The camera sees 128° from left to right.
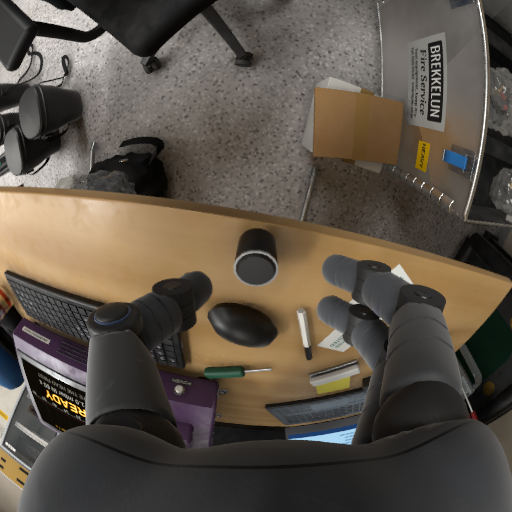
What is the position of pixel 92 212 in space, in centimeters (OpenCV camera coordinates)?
(-19.3, -5.1, 22.0)

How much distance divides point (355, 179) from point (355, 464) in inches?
40.55

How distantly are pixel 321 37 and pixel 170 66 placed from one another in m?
0.590

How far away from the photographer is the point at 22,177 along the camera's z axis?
33.36 inches

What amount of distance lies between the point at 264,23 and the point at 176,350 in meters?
1.049

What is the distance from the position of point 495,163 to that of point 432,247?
2.575ft

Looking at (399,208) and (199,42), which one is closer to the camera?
(199,42)

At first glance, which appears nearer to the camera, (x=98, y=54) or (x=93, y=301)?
(x=93, y=301)

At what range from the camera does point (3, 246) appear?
254mm

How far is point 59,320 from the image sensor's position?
0.328m

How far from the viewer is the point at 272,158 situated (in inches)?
33.98

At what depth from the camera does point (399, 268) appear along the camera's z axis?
25.1 cm

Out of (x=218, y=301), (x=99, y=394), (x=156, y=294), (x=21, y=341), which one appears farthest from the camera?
(x=21, y=341)

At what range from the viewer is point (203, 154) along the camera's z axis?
2.814ft

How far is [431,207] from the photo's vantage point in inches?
36.57

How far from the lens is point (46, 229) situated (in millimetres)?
233

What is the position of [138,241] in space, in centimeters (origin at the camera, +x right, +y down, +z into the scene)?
(-13.6, -1.7, 24.1)

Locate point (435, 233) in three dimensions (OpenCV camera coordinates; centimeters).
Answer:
(101.0, -12.7, 101.2)

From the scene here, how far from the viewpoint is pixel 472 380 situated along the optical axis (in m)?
0.734

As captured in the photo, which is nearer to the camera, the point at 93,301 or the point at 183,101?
the point at 93,301

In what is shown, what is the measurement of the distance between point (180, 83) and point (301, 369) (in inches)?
39.63

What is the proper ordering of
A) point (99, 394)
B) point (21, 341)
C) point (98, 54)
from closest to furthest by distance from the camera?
point (99, 394) < point (21, 341) < point (98, 54)

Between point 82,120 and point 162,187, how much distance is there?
0.579 meters
